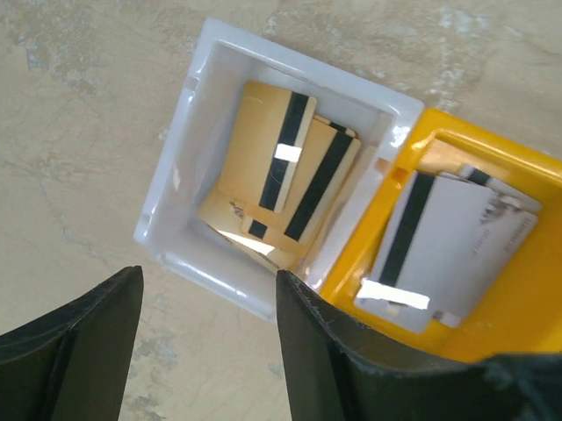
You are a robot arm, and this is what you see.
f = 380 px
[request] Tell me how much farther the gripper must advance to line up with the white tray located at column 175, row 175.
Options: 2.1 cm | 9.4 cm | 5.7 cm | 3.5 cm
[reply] 9.4 cm
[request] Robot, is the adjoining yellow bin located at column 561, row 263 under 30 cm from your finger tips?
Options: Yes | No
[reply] Yes
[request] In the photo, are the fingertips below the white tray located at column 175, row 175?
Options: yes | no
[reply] yes
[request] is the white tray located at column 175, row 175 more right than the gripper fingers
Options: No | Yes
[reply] No
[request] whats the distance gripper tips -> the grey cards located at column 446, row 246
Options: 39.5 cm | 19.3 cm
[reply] 19.3 cm
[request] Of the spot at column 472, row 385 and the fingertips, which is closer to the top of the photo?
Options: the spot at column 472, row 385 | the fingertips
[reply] the fingertips
